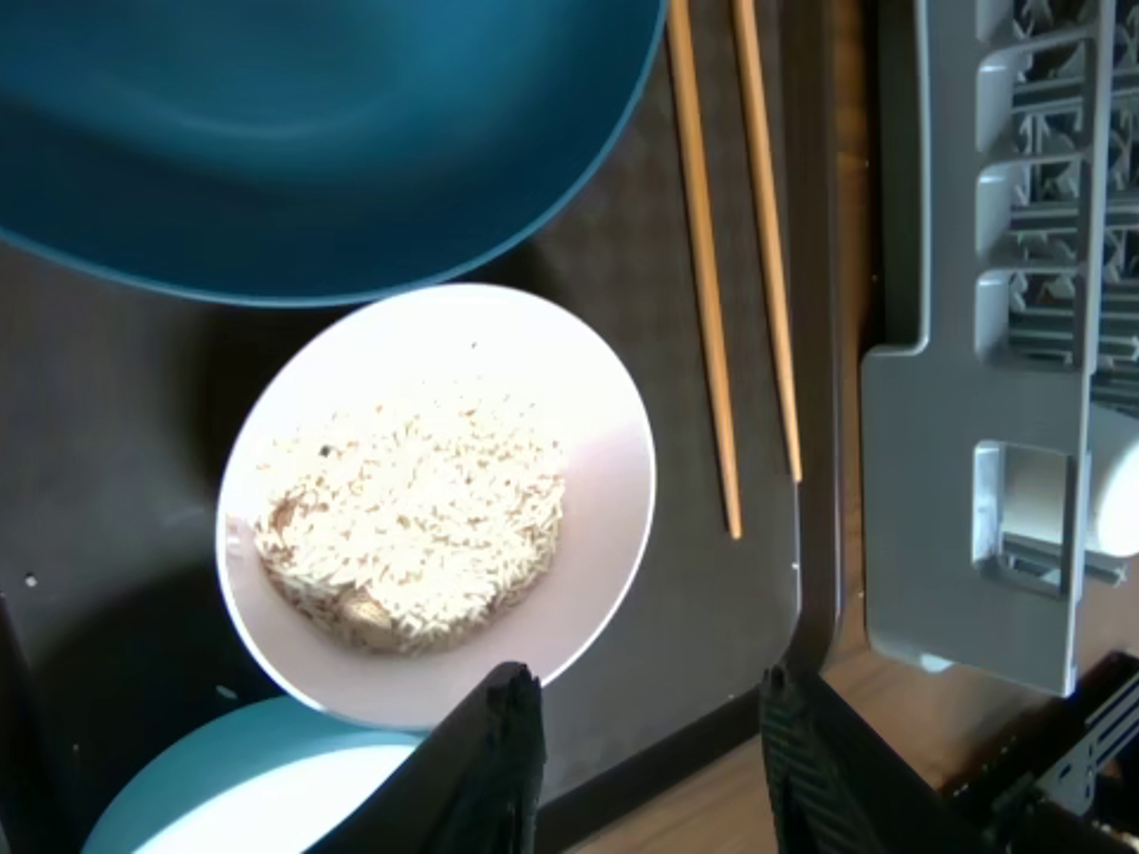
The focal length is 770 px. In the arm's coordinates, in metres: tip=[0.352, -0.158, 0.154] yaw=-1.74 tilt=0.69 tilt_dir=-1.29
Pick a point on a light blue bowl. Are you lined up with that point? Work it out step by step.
Light blue bowl: at (255, 784)
Going straight down, the gripper lands at: (325, 473)
Offset right in the picture ≈ -0.030 m
Offset up in the picture ≈ -0.058 m
Picture right, in the arm's axes = (cos(yaw), sin(yaw)) = (cos(-1.74), sin(-1.74)) = (-0.168, -0.986)
Picture up, in the arm's axes = (-sin(yaw), cos(yaw)) = (0.986, -0.168)
Move = offset right · picture right + offset up · picture up = -0.030 · (-0.168, -0.986) + (-0.058) · (0.986, -0.168) = (-0.052, 0.039) m
New position = tip + move = (0.352, -0.158) + (-0.052, 0.039) = (0.300, -0.119) m
Length of the move = √((-0.052)² + 0.039²) = 0.065 m
Lined up (within 0.02 m)? 0.065 ≥ 0.02, so no
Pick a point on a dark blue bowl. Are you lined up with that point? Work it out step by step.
Dark blue bowl: at (262, 153)
Going straight down, the gripper lands at: (325, 473)
Offset right in the picture ≈ -0.008 m
Offset up in the picture ≈ 0.085 m
Picture right, in the arm's axes = (cos(yaw), sin(yaw)) = (cos(-1.74), sin(-1.74)) = (-0.168, -0.986)
Picture up, in the arm's axes = (-sin(yaw), cos(yaw)) = (0.986, -0.168)
Move = offset right · picture right + offset up · picture up = -0.008 · (-0.168, -0.986) + 0.085 · (0.986, -0.168) = (0.085, -0.006) m
New position = tip + move = (0.352, -0.158) + (0.085, -0.006) = (0.437, -0.164) m
Length of the move = √(0.085² + (-0.006)²) = 0.085 m
Lined up (within 0.02 m)? 0.085 ≥ 0.02, so no
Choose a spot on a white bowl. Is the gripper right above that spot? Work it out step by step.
White bowl: at (456, 330)
Going straight down, the gripper lands at: (325, 473)
Offset right in the picture ≈ 0.032 m
Offset up in the picture ≈ 0.039 m
Picture right, in the arm's axes = (cos(yaw), sin(yaw)) = (cos(-1.74), sin(-1.74)) = (-0.168, -0.986)
Picture up, in the arm's axes = (-sin(yaw), cos(yaw)) = (0.986, -0.168)
Move = offset right · picture right + offset up · picture up = 0.032 · (-0.168, -0.986) + 0.039 · (0.986, -0.168) = (0.033, -0.038) m
New position = tip + move = (0.352, -0.158) + (0.033, -0.038) = (0.385, -0.196) m
Length of the move = √(0.033² + (-0.038)²) = 0.050 m
Lined up (within 0.02 m)? 0.050 ≥ 0.02, so no
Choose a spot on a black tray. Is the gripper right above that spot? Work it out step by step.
Black tray: at (72, 383)
Going straight down, the gripper lands at: (325, 473)
Offset right in the picture ≈ -0.054 m
Offset up in the picture ≈ 0.026 m
Picture right, in the arm's axes = (cos(yaw), sin(yaw)) = (cos(-1.74), sin(-1.74)) = (-0.168, -0.986)
Picture up, in the arm's axes = (-sin(yaw), cos(yaw)) = (0.986, -0.168)
Move = offset right · picture right + offset up · picture up = -0.054 · (-0.168, -0.986) + 0.026 · (0.986, -0.168) = (0.035, 0.049) m
New position = tip + move = (0.352, -0.158) + (0.035, 0.049) = (0.387, -0.109) m
Length of the move = √(0.035² + 0.049²) = 0.060 m
Lined up (within 0.02 m)? 0.060 ≥ 0.02, so no
